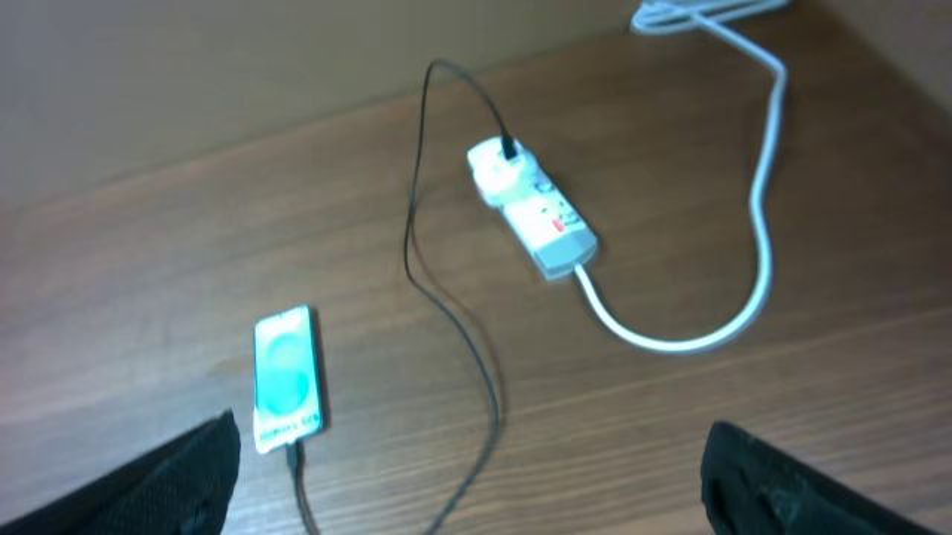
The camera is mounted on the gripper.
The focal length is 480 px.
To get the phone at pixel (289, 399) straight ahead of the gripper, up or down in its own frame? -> down
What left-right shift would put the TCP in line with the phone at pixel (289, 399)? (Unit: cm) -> left: 18.7 centimetres
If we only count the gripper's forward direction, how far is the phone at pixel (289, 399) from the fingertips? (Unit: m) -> approx. 0.316 metres
